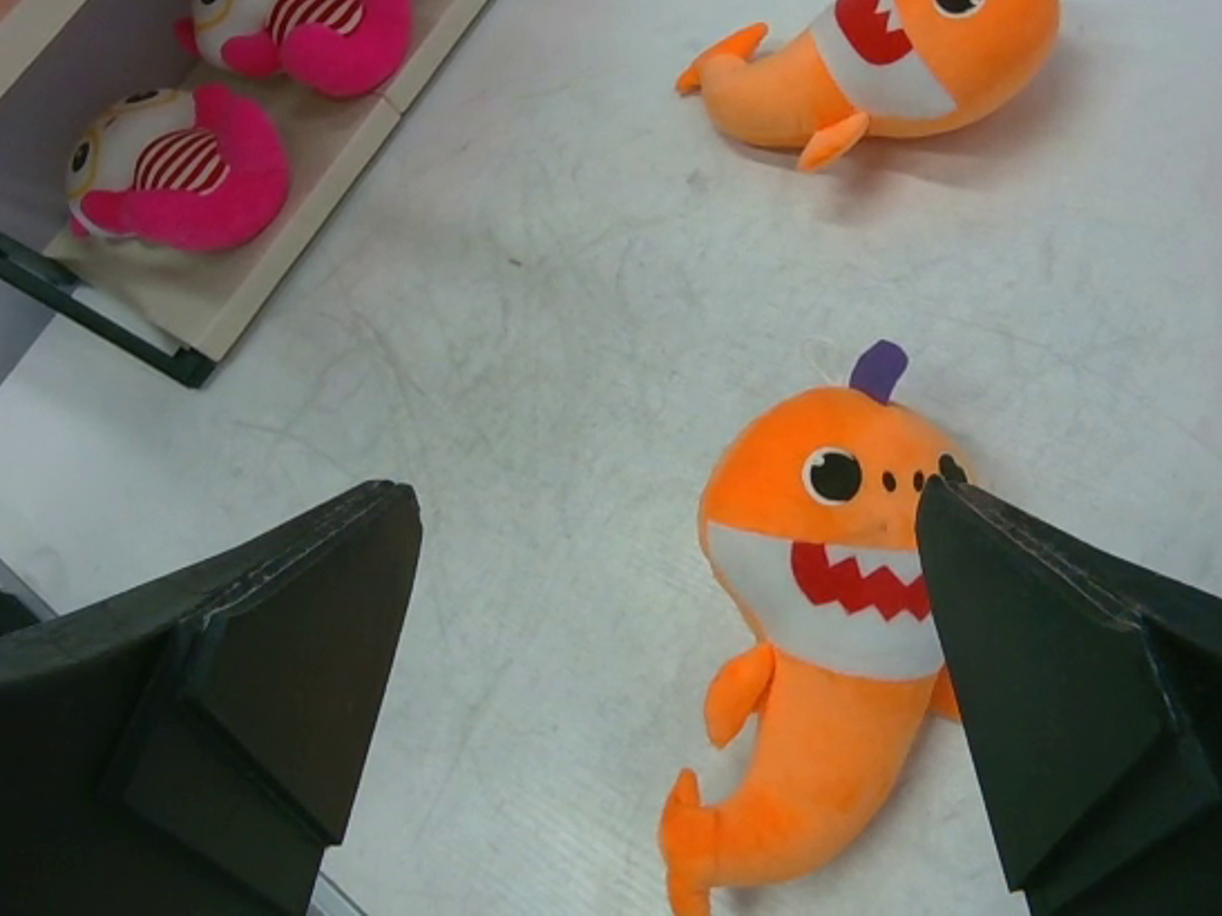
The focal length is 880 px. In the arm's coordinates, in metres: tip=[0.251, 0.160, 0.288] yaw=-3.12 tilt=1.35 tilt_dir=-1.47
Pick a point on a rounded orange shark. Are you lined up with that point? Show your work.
Rounded orange shark: at (943, 34)
Where the gripper would land if it went straight down: (859, 675)
Error right in the picture ≈ 0.073 m
Error up in the picture ≈ 0.297 m
Picture right, in the arm's axes = (cos(yaw), sin(yaw)) = (cos(-3.12), sin(-3.12)) = (-1.000, -0.022)
Picture up, in the arm's axes = (-sin(yaw), cos(yaw)) = (0.022, -1.000)
Move = error right · picture right + error up · picture up = 0.073 · (-1.000, -0.022) + 0.297 · (0.022, -1.000) = (-0.066, -0.299) m
Goal = tip + move = (0.251, 0.160) + (-0.066, -0.299) = (0.185, -0.139) m
Distance to move = √((-0.066)² + (-0.299)²) = 0.306 m
Lined up (within 0.02 m)? 0.306 ≥ 0.02, so no
